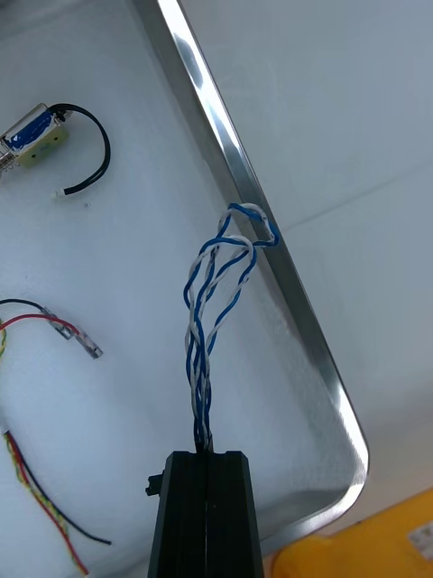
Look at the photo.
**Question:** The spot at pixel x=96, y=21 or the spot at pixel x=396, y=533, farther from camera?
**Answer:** spot at pixel x=396, y=533

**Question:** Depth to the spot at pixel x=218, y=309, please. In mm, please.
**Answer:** 213

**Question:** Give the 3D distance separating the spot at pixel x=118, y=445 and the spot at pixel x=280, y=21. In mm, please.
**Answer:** 268

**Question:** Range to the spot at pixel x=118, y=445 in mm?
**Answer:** 216

